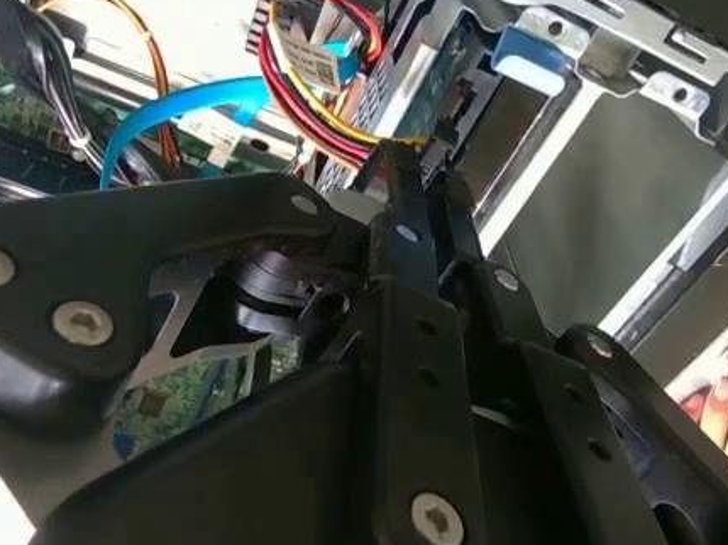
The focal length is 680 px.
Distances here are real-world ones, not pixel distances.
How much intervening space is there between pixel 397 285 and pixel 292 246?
0.020m

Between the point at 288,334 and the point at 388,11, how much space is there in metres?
0.143

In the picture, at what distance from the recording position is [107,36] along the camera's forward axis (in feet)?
0.970

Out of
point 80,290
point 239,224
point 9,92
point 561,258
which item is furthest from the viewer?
point 9,92

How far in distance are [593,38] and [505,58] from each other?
26 mm

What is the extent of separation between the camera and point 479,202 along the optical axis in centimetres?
18.0

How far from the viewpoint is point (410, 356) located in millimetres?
85

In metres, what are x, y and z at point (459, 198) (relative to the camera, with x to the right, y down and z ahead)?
(0.021, -0.016, 0.147)

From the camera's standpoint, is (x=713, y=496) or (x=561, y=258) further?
(x=561, y=258)

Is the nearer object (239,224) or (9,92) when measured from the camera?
(239,224)

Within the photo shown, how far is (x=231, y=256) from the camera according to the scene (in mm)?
99

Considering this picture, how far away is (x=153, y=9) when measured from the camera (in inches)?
11.53

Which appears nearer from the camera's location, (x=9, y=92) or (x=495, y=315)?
(x=495, y=315)

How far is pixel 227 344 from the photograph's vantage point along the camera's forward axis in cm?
10.7

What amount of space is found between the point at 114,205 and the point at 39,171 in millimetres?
246

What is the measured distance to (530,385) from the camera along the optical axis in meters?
0.094

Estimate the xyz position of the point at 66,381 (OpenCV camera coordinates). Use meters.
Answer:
(-0.029, 0.010, 0.065)

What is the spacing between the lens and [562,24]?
0.144 m

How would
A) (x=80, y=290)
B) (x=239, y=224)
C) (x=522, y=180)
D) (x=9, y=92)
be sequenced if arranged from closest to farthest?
(x=80, y=290) < (x=239, y=224) < (x=522, y=180) < (x=9, y=92)

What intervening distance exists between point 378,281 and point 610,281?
154 millimetres

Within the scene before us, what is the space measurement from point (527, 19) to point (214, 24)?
0.639ft

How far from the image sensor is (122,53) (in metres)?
0.301

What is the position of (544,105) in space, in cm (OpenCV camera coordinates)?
(4.4, -4.1, 16.3)
